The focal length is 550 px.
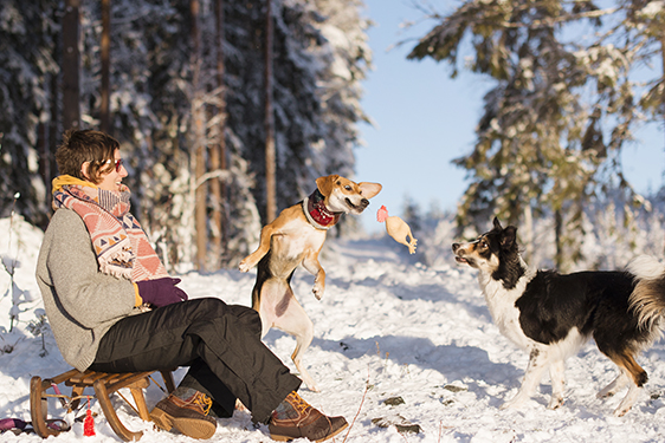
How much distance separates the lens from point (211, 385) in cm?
341

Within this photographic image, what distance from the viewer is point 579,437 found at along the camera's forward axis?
3.21m

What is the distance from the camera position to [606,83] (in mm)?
9267

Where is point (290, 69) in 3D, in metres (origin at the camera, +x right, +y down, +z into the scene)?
(-1.39, -5.05, 18.51)

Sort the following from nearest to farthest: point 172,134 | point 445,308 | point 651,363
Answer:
point 651,363 → point 445,308 → point 172,134

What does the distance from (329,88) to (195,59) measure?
30.6 ft

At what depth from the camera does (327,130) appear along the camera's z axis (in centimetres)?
2241

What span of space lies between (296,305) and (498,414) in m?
1.69

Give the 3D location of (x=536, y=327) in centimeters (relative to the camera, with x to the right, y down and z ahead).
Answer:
(152, 79, 407)

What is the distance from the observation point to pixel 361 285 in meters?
8.32

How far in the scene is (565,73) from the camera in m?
10.2

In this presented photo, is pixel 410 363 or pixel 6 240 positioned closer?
pixel 410 363

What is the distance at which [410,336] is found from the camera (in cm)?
587

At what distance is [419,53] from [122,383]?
10.1m

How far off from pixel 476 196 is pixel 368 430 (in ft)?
44.9

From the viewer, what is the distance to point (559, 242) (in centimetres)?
1331

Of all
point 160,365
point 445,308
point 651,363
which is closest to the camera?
point 160,365

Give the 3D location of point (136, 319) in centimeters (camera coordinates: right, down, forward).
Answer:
(-113, 57, 319)

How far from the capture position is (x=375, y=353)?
5.37 metres

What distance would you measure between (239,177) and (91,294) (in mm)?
14407

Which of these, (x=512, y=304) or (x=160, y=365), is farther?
(x=512, y=304)

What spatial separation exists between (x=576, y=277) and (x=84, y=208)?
350 centimetres

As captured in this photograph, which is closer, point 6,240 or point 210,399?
point 210,399
